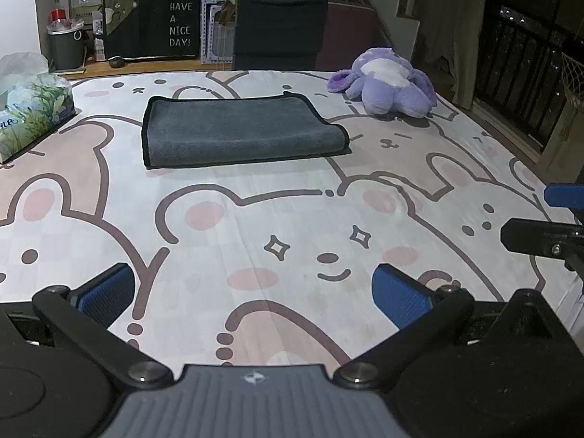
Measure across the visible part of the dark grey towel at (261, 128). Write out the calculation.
Real size ~ 29.5 cm
Opposite edges: (141, 133), (340, 126)
Size in the image = sqrt((340 - 141)**2 + (133 - 126)**2) = 199 px
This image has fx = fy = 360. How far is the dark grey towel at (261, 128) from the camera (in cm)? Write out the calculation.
Distance = focal length * real size / size in the image = 360 * 29.5 / 199 = 53.4 cm
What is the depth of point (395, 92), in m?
0.625
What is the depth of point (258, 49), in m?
1.332
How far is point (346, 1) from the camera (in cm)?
205.2
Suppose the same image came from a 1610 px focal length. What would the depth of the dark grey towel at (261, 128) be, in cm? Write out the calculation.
Distance = focal length * real size / size in the image = 1610 * 29.5 / 199 = 238.7 cm
